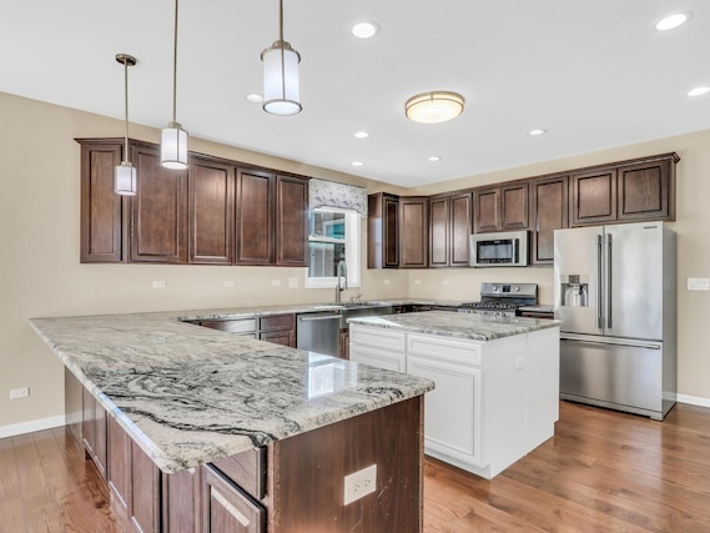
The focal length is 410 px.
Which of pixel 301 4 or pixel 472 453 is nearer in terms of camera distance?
pixel 301 4

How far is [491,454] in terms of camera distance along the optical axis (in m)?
2.48

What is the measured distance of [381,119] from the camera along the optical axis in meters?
3.67

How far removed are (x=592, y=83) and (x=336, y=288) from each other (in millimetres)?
3557

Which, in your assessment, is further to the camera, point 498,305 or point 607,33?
point 498,305

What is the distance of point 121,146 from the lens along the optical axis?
3497 mm

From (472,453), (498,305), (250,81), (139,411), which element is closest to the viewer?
(139,411)

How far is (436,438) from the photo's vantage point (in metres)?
2.68

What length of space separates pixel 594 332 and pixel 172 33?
4.19m

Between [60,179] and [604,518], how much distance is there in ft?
14.6

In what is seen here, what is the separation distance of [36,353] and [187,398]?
3.01 meters

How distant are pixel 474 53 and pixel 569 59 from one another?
24.5 inches

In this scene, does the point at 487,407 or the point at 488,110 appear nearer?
the point at 487,407

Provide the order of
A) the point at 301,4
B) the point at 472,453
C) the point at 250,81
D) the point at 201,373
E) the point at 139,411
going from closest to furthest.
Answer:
the point at 139,411
the point at 201,373
the point at 301,4
the point at 472,453
the point at 250,81

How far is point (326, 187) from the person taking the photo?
16.9 ft

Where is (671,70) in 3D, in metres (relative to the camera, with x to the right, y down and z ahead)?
(2.13, -1.32, 2.73)

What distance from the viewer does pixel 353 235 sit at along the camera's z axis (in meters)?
5.82

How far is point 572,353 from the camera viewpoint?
4079 millimetres

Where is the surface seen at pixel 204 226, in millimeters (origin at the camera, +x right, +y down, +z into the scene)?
(-1464, -388, 4015)

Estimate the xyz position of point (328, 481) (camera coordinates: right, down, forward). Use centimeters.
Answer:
(-7, 56, 107)

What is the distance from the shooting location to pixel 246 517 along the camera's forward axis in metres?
1.00

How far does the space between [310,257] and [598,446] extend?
3.55 meters

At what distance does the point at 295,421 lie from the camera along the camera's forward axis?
99cm
